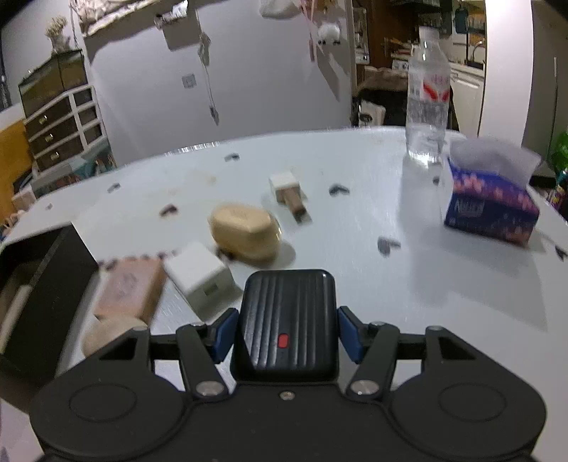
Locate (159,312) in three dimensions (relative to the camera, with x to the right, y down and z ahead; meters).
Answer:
(-0.116, 0.059, 0.211)

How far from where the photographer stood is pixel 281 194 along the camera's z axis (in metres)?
0.311

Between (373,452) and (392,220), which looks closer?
(373,452)

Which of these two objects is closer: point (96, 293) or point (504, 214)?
point (504, 214)

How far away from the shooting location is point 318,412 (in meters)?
0.048

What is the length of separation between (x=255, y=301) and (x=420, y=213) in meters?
0.232

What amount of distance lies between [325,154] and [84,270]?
15.40 inches

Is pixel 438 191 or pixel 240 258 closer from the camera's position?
pixel 240 258

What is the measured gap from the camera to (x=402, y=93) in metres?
0.847

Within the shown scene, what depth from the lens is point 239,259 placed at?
254 millimetres

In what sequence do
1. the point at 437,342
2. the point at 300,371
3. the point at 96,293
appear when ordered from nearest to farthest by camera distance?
the point at 437,342, the point at 300,371, the point at 96,293

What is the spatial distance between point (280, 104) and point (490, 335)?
1.051 m

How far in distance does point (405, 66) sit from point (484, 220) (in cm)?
260.0

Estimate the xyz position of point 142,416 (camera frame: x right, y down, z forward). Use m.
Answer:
(-0.031, 0.036, 0.041)

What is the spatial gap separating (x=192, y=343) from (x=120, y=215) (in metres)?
0.366

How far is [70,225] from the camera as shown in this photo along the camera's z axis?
0.220m

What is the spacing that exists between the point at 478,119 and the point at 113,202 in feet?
6.647

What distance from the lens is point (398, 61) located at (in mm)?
2015

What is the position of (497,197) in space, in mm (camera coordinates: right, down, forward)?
(213, -51, 206)

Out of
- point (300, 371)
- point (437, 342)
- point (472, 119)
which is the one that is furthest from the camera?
point (472, 119)

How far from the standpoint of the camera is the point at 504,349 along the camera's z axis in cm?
14.5

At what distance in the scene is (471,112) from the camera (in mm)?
1368

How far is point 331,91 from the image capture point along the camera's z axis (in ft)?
3.065
